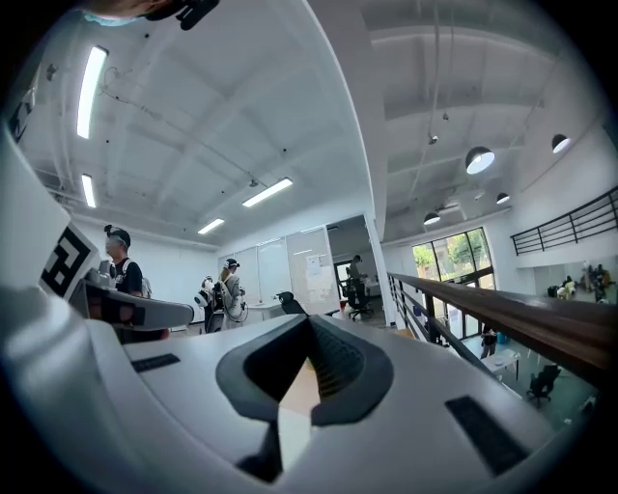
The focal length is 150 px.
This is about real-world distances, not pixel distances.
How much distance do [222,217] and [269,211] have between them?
5.693 feet

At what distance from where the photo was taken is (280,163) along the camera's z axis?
286.1cm

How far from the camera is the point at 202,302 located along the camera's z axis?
2.820 m

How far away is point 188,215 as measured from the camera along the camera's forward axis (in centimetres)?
389.0

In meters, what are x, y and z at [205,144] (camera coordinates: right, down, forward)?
(-1.868, -1.790, 1.976)

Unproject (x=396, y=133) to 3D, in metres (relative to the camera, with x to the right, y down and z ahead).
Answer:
(1.703, -2.136, 2.160)

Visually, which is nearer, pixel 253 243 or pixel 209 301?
pixel 209 301

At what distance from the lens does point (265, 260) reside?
380.8 cm

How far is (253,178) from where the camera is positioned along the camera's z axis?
88.02 inches

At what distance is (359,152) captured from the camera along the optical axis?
275.9 cm

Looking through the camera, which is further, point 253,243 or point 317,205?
point 253,243

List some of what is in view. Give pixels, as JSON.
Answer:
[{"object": "rail", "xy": [512, 324]}]

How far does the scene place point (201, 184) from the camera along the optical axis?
2.929 m

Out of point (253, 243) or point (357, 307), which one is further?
point (253, 243)

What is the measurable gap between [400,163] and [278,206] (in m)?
3.358

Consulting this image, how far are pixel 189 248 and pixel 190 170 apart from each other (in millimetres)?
2910

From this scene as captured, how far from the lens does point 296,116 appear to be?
1.943m

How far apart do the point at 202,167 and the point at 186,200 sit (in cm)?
143.3
